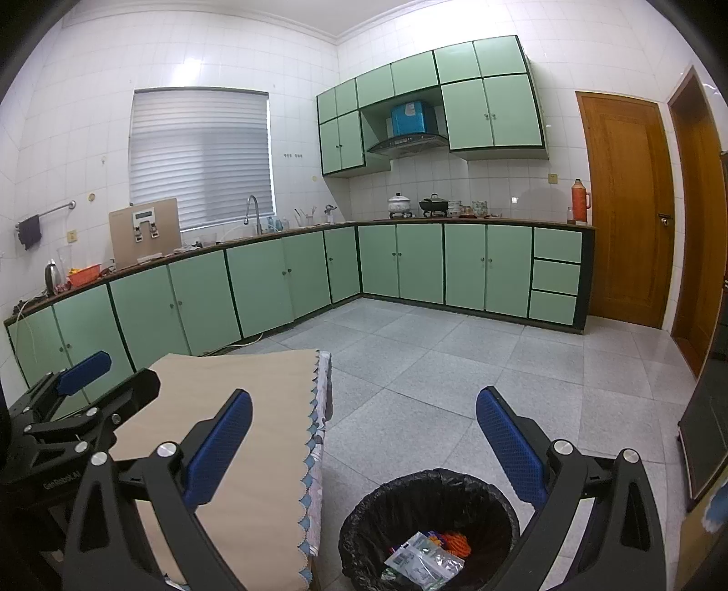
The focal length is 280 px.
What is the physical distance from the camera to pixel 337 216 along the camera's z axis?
3.174 m

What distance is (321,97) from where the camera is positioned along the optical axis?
256.8 centimetres

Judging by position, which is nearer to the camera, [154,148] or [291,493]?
[291,493]

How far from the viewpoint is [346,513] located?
2.341 feet

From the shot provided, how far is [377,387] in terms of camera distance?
139.9cm

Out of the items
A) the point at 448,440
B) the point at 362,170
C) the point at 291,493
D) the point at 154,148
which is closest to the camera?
the point at 291,493

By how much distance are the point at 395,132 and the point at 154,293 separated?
2.515 metres

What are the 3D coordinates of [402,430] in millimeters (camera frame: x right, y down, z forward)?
(158, 505, 1079)

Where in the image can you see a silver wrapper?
(425, 562)

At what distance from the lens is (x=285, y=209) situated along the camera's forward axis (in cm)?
266.3

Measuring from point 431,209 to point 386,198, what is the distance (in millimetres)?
820

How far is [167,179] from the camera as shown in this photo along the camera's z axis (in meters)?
1.695

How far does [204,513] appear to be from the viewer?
0.260 metres

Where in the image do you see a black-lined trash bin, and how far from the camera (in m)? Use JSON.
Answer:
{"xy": [409, 496], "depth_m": 0.518}

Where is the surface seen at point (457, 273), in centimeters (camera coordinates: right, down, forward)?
(75.2, -29.2, 217.5)

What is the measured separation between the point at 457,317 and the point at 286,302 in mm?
1396

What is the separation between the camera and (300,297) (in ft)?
7.654

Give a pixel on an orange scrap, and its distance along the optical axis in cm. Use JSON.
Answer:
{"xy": [455, 541], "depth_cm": 45.3}

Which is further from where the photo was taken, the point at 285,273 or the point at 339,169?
the point at 339,169

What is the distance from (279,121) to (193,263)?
186.6cm

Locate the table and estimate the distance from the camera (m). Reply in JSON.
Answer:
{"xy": [254, 437], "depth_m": 0.421}
